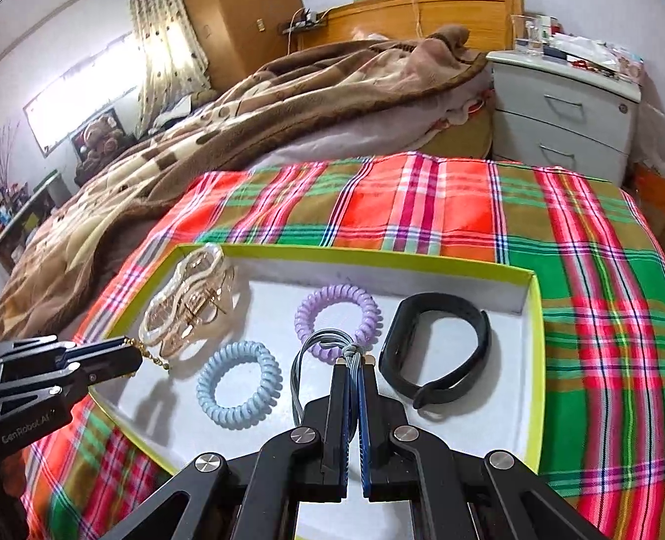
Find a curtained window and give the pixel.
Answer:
(154, 60)

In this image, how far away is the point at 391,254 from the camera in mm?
174

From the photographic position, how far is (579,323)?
13.9 centimetres

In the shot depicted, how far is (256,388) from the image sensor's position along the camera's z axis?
16.5 cm

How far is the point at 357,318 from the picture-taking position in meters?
0.18

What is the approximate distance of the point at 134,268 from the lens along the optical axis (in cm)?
31.3

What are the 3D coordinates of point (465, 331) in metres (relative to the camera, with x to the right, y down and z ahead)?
(0.075, 0.034, 0.159)

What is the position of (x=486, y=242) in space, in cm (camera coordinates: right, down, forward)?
(11.3, -2.3, 20.6)

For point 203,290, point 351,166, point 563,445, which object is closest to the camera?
point 563,445

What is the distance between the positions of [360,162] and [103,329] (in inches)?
13.22

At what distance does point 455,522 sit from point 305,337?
14.5 centimetres

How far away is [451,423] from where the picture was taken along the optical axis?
12.5cm

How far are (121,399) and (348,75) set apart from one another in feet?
3.54

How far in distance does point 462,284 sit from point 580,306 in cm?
8.6

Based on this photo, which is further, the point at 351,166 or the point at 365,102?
the point at 365,102

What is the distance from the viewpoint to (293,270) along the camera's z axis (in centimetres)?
21.4

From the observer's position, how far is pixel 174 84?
6.285 ft
